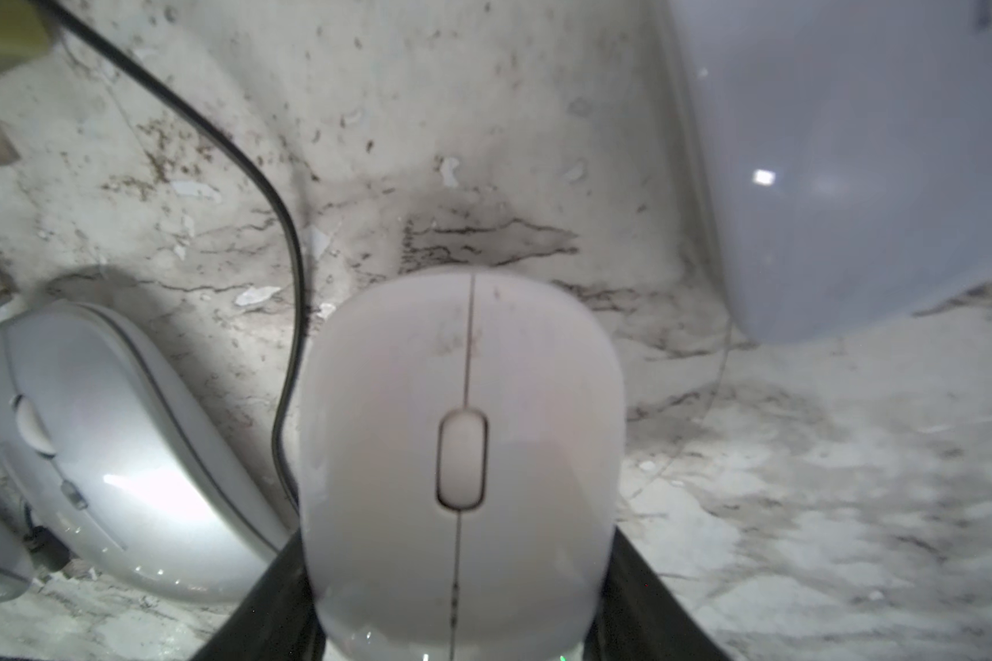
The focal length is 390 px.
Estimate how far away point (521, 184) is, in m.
0.08
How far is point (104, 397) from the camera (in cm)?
9.2
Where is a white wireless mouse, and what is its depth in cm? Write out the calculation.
Location: (112, 451)
Opposite edges: (17, 317), (216, 601)
Span in pixels = √((216 − 17)² + (601 − 317)²) = 347 px
Actual span ≈ 9.2 cm
Depth = focal length × actual span / span in pixels = 390 × 9.2 / 347 = 10.3 cm
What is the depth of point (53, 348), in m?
0.09
